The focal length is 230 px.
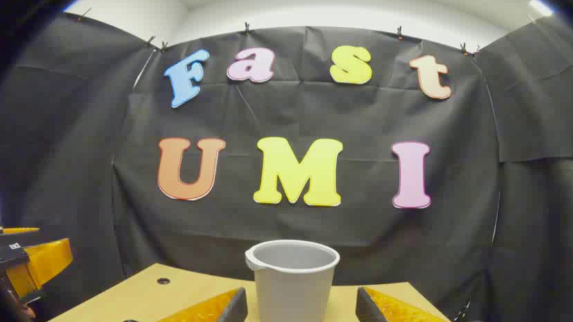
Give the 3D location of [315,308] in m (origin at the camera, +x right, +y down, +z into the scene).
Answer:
(0.065, 0.405, 0.426)

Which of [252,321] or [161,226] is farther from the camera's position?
[161,226]

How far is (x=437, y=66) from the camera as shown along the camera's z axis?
2.869ft

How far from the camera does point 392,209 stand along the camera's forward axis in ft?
2.707

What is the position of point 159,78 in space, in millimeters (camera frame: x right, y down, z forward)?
(-692, -533, 994)

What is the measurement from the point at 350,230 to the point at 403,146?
468mm

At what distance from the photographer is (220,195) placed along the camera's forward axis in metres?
0.893

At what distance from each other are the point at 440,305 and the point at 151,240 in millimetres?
1542

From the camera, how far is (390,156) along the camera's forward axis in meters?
0.861

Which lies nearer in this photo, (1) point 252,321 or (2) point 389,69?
(1) point 252,321

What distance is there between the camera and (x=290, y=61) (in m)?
0.950

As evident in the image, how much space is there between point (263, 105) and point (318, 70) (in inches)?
12.21

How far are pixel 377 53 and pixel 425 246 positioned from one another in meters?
1.074

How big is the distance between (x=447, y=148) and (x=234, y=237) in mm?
1049

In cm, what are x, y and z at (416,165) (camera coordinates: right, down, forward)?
(55.3, 0.6, 83.5)

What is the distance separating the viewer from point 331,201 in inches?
33.91

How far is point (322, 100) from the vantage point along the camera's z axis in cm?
92.0

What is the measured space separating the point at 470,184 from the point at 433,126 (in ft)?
1.204

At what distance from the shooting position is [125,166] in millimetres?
903

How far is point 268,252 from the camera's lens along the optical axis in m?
0.578

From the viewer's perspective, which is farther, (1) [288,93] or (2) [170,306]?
(1) [288,93]
